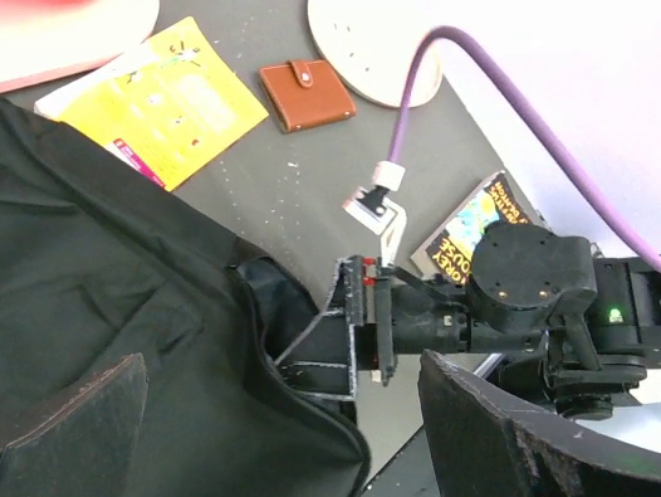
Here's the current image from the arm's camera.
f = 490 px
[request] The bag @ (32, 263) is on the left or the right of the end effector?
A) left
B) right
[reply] A
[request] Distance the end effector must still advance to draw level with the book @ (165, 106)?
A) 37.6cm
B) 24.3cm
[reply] A
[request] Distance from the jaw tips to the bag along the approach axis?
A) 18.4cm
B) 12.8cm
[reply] A
